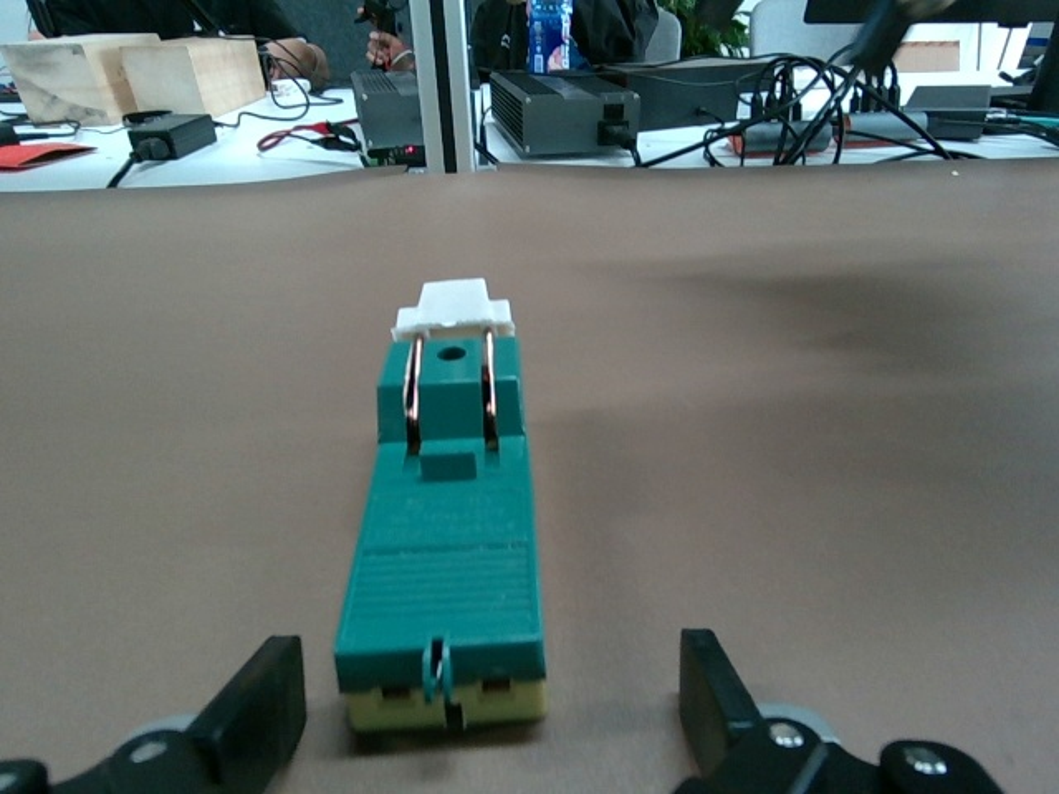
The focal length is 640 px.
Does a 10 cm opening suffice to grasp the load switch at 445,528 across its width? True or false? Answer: True.
